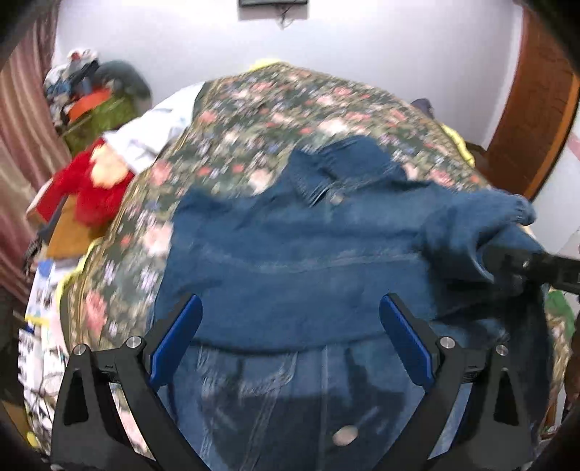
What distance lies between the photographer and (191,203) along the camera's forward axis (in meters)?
0.288

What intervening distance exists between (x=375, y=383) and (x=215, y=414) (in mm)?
155

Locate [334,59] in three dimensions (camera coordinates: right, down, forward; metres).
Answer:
(0.285, -1.140, 1.107)

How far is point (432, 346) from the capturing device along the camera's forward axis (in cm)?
6.3

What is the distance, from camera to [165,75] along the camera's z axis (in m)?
1.052

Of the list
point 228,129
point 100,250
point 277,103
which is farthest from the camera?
point 277,103

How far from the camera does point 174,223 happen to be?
0.896 feet

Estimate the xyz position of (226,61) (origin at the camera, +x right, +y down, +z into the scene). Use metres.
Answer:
(-0.414, -1.108, 1.076)

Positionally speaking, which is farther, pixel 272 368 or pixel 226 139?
pixel 226 139

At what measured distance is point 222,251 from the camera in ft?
0.877

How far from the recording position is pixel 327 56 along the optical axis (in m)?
1.090

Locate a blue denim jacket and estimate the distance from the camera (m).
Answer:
(308, 253), 0.276 m

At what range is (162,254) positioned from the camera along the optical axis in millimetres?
260

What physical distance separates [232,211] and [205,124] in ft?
1.039

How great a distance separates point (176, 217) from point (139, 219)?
69mm

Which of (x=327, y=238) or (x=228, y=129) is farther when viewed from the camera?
(x=228, y=129)

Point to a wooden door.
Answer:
(537, 108)

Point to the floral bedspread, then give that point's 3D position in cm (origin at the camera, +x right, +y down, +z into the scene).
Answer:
(276, 108), at (-3.9, -33.7, 53.5)

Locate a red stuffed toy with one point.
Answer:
(91, 188)

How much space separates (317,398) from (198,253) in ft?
0.685

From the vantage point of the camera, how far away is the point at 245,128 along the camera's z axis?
0.424m
